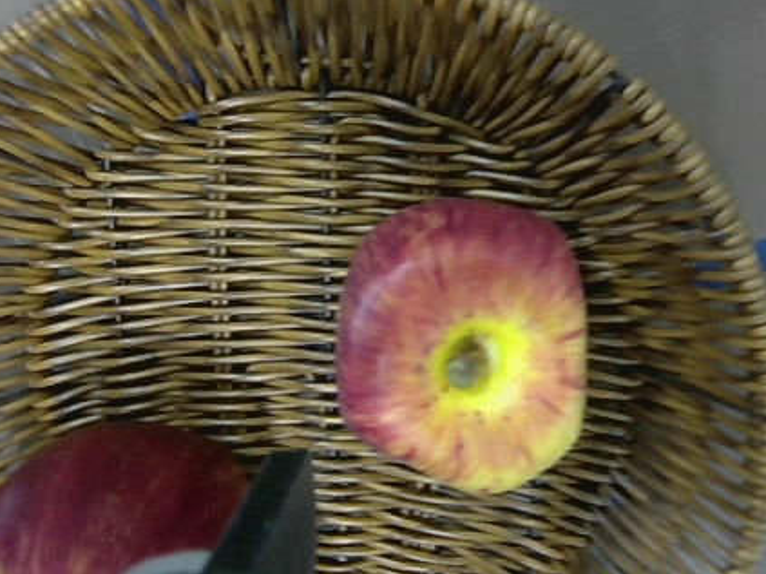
[request] Please check if the apple at column 464, row 303's width goes beyond 20 cm.
A: No B: Yes
[reply] A: No
[request] Which of the basket at column 145, row 181 or the apple at column 464, row 303 is the shorter distance from the camera?
A: the apple B: the basket
[reply] A: the apple
